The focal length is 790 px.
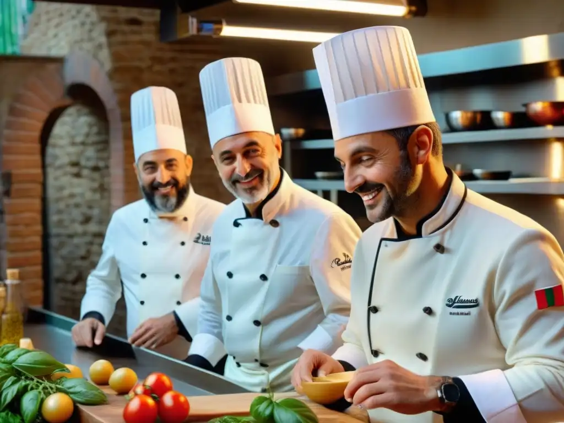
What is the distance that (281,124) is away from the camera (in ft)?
18.5

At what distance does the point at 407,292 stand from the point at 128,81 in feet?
13.5

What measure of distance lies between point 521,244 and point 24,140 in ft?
16.5

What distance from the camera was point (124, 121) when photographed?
18.4ft

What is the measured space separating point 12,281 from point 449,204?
1.91m

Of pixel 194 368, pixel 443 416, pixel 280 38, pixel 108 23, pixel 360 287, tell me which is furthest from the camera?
pixel 108 23

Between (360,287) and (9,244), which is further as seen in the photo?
(9,244)

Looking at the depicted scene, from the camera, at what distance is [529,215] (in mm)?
4035

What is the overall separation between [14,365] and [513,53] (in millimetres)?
2667

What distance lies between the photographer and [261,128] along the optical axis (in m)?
2.85

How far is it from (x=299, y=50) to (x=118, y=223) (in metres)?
2.56

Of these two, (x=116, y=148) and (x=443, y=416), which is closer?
(x=443, y=416)

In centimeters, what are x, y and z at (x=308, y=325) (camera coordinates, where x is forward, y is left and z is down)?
(271, -9, 39)

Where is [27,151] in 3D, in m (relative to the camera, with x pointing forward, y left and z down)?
(6.05, 1.94, -0.46)

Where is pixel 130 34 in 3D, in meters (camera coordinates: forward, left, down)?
(5.61, 1.07, -1.25)

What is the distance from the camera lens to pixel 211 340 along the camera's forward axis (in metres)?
2.98

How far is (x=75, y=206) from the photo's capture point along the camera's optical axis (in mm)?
6812

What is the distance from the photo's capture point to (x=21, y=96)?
19.5 feet

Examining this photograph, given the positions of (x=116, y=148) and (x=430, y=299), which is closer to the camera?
(x=430, y=299)

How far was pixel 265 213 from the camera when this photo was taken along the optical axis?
9.22 feet

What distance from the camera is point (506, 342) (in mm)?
1677

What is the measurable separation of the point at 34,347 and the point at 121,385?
1.13 m

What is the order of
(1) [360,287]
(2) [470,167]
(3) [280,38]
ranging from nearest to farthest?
(1) [360,287]
(3) [280,38]
(2) [470,167]
